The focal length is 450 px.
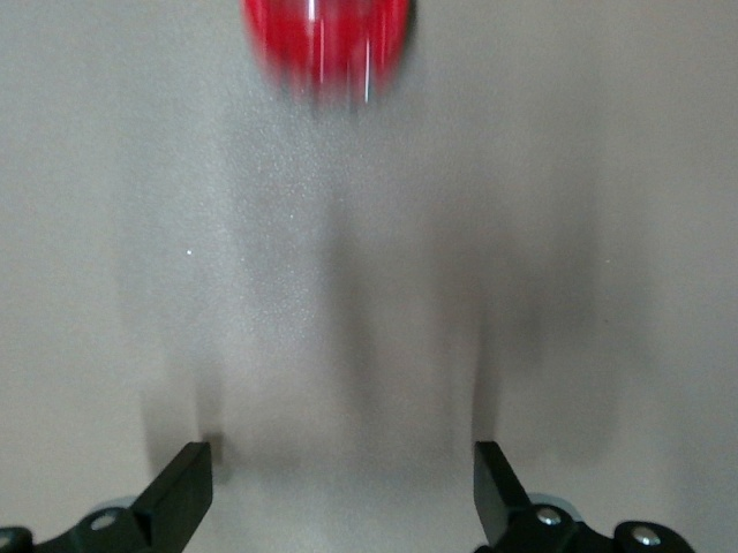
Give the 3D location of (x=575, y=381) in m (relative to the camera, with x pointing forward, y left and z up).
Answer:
(0.148, -0.068, -0.034)

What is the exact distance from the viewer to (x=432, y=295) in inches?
5.65

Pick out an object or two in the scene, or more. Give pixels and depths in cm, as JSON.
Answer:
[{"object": "red beetle toy", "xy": [328, 45], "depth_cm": 12.9}]

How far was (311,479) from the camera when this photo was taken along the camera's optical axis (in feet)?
0.49

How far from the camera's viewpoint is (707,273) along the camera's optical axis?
14.4 centimetres

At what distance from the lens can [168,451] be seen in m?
0.15

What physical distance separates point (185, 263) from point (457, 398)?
0.322 feet

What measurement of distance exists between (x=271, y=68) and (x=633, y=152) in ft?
0.38

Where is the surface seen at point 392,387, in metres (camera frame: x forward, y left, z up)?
(0.147, -0.007, -0.035)

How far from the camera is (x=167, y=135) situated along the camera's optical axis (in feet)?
0.44

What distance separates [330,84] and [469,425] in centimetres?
11.8

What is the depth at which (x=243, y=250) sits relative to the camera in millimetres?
140

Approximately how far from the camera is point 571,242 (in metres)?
0.14

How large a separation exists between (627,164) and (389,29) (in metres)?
0.08

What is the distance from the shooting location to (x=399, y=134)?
5.38 inches
